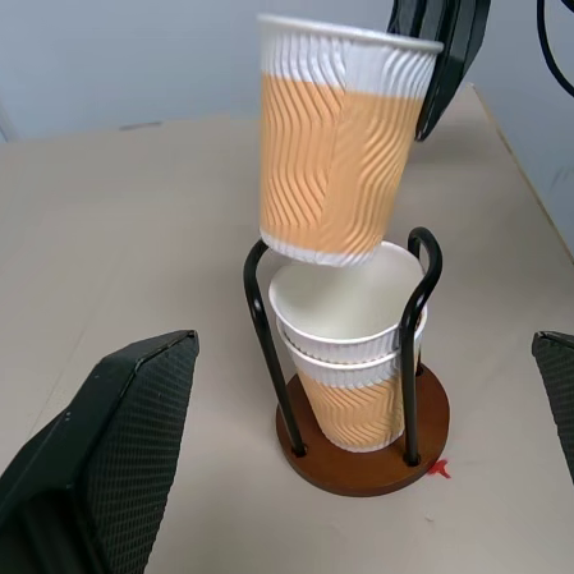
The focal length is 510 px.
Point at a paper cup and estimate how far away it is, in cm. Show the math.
Pixel: (344, 88)
Endpoints: (315, 262), (351, 28)
Size in the image = √((351 - 315)² + (262 - 28)²) = 237 px
Real size ≈ 8.4 cm
Depth = focal length · real size / size in the image = 510 · 8.4 / 237 = 18.1 cm
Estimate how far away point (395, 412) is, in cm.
25.8
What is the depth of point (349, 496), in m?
0.27
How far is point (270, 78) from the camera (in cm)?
17.7
